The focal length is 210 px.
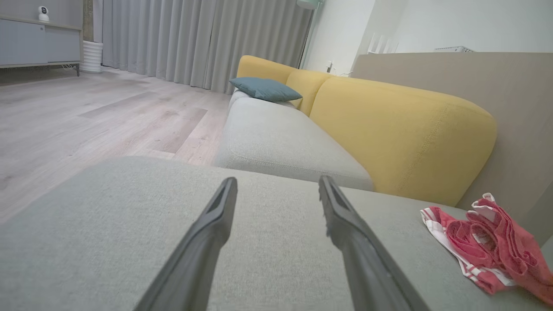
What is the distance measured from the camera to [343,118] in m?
1.160

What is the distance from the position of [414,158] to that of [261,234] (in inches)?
24.58

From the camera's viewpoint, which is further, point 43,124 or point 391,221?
point 43,124

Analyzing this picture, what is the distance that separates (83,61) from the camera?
2.277 metres

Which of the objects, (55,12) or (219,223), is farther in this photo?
(55,12)

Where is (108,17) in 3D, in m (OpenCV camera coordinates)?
(-2.455, -2.153, 2.921)

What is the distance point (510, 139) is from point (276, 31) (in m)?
3.453

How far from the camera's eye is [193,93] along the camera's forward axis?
2.930 metres

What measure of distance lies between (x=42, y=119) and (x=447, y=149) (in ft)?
6.683

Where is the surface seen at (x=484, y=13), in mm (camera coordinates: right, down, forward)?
(1113, -814, 1048)

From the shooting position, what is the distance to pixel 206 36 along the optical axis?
3223mm

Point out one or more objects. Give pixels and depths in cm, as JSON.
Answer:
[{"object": "blue pillow", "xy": [263, 89], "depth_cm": 167.0}]

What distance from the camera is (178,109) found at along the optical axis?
207.8 cm

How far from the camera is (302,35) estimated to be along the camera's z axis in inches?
133.58

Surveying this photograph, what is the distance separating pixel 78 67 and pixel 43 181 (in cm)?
229.6

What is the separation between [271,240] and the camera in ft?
0.974

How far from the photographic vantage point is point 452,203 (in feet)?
2.519

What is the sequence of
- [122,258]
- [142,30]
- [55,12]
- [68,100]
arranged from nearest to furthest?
1. [122,258]
2. [68,100]
3. [55,12]
4. [142,30]
